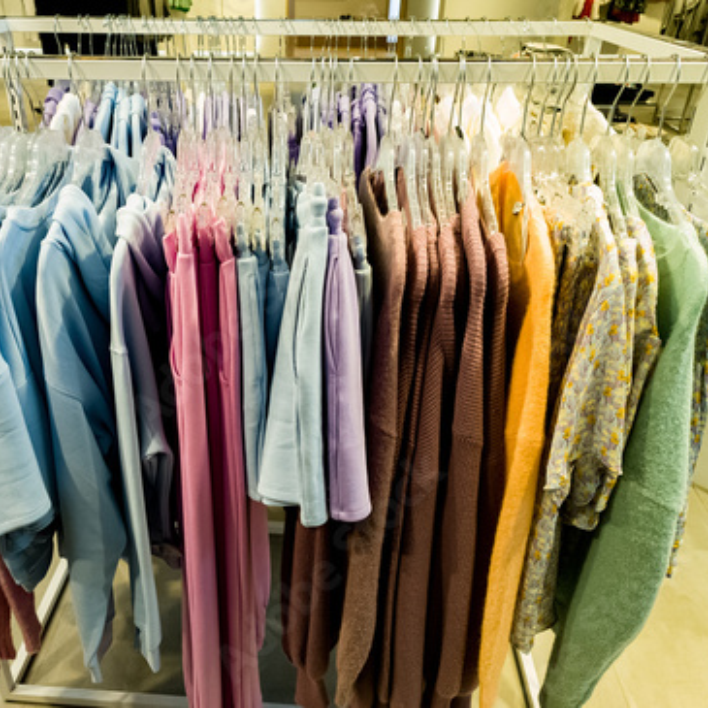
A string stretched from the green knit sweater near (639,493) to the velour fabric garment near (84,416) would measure 67.9 centimetres.
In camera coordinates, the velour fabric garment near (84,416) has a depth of 101.5 centimetres.
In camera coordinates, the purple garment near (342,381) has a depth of 97.4 centimetres.
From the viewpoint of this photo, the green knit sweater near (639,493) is 101.8 centimetres away.
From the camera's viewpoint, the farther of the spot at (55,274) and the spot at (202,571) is the spot at (202,571).
